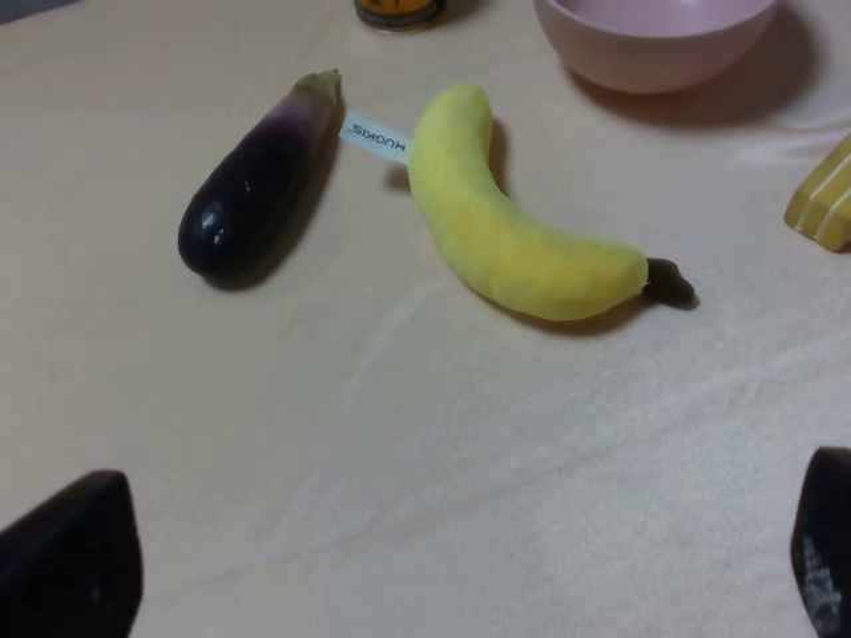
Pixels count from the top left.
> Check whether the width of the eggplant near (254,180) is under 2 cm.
no
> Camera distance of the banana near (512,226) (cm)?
39.6 cm
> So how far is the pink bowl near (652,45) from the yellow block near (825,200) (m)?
0.119 m
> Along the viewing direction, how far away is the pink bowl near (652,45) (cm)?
42.6 cm
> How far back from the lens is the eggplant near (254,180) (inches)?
17.2 in
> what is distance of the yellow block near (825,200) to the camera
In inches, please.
16.3 in
